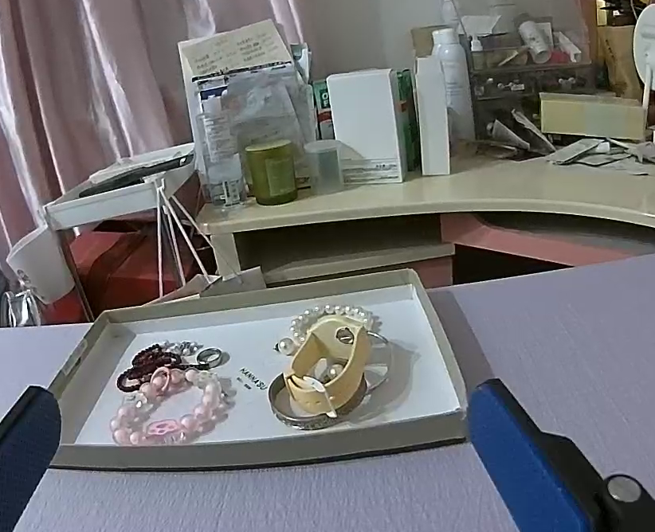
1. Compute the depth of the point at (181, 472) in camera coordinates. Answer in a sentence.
Relative to the camera, the point at (181, 472) sits at a depth of 28.1 cm.
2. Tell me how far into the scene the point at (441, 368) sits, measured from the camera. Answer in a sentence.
Along the camera's viewing axis, the point at (441, 368) is 33.8 cm out.
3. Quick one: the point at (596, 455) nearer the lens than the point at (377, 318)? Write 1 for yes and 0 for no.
1
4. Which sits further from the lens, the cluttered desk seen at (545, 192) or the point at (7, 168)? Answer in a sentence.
Seen from the camera, of the point at (7, 168) and the cluttered desk seen at (545, 192) the further one is the point at (7, 168).
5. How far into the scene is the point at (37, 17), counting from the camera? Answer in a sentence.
Along the camera's viewing axis, the point at (37, 17) is 88.3 cm out.
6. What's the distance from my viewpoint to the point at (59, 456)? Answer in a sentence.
Relative to the camera, the point at (59, 456) sits at a depth of 27.6 cm.
